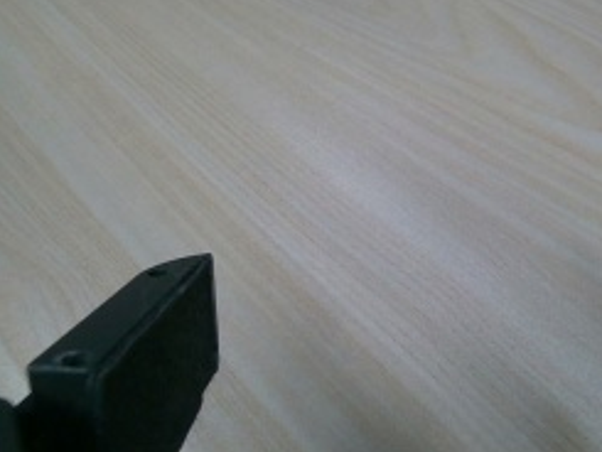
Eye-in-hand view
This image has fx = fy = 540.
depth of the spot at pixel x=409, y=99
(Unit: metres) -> 0.177m
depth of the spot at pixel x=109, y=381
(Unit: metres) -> 0.065m
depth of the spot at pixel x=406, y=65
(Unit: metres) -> 0.186m
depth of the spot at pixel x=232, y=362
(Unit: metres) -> 0.140m
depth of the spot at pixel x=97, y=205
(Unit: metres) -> 0.177m
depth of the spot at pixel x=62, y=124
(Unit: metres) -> 0.200m
